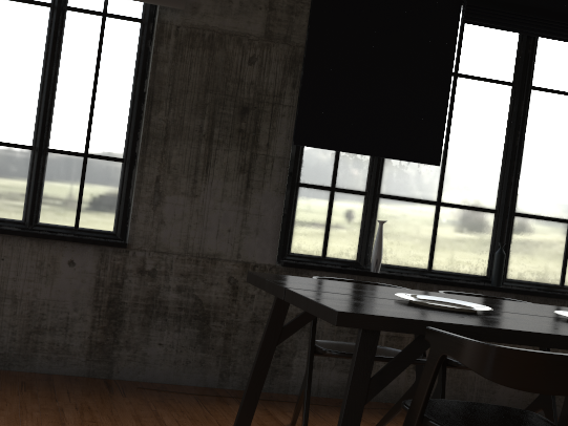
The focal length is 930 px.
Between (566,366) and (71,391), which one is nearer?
(566,366)

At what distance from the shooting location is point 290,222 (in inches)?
281

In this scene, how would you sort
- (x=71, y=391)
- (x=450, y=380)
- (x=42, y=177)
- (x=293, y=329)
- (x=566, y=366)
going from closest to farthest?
(x=566, y=366)
(x=293, y=329)
(x=71, y=391)
(x=42, y=177)
(x=450, y=380)

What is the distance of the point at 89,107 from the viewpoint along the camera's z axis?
6.69 metres

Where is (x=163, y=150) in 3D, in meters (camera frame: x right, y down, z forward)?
(-0.88, -0.46, 6.76)

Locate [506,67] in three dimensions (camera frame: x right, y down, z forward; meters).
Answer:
(1.79, -1.17, 7.63)

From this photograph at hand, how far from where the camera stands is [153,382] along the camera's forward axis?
22.4 feet

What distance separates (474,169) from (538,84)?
35.0 inches

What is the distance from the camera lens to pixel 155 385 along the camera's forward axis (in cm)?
675

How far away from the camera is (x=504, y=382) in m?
3.86

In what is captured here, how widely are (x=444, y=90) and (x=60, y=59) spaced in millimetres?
2977

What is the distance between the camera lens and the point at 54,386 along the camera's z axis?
20.5 ft

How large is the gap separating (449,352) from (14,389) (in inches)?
126

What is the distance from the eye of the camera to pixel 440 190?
24.6 feet

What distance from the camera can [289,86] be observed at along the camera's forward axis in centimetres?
701

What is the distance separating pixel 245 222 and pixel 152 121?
103 cm

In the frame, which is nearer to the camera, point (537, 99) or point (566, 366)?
point (566, 366)

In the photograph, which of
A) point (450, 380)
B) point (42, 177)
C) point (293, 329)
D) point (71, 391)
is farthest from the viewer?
point (450, 380)

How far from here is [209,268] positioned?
22.6ft

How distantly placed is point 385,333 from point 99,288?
7.41 feet

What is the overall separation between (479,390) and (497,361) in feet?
12.7

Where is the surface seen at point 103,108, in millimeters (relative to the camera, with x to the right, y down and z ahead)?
(-1320, -764, 6720)

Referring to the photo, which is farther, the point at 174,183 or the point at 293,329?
the point at 174,183
